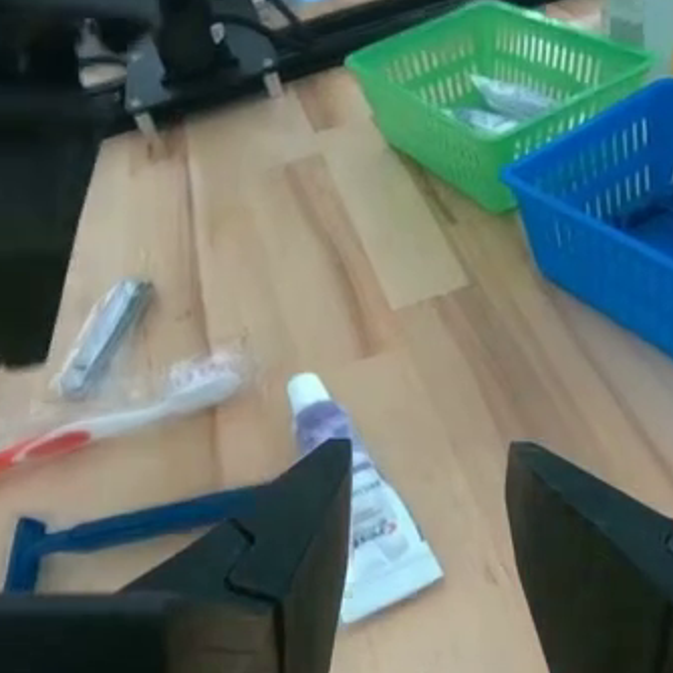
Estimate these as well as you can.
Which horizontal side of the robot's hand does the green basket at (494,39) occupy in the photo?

Right

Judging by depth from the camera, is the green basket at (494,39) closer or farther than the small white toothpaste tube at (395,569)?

Farther

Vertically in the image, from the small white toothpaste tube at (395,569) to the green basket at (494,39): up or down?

Up

